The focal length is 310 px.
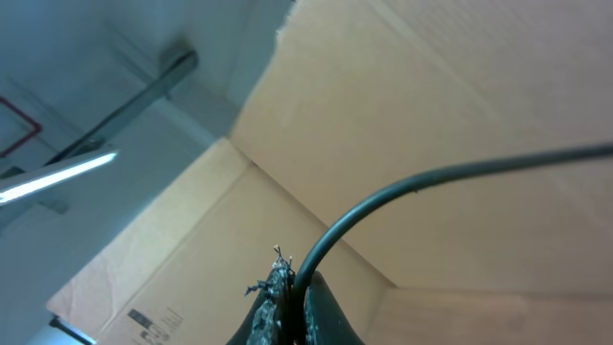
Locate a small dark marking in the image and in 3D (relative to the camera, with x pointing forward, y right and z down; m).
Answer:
(140, 317), at (0.813, -0.431, 0.387)

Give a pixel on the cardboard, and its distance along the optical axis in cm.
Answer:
(431, 86), 44.3 cm

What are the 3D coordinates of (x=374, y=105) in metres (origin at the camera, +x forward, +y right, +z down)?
(0.527, 0.121, -0.110)

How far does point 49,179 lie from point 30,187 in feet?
0.507

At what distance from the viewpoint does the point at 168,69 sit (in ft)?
10.866

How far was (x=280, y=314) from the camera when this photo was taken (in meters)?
0.065

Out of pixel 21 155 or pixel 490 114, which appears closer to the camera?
pixel 490 114

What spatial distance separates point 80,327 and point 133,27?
2995 millimetres

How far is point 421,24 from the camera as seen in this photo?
1.267 feet

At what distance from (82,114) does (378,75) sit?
3.494 m

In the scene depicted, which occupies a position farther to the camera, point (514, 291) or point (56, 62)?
point (56, 62)

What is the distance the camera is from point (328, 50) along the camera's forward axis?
0.494m

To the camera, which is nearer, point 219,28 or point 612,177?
point 612,177

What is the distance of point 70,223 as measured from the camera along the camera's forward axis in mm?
2863

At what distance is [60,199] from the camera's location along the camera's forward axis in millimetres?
2895

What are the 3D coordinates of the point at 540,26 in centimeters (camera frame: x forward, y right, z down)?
(32.3, 24.9, -15.2)

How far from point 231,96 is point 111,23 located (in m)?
1.307

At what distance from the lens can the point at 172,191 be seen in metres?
0.948

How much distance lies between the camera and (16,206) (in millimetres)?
2731
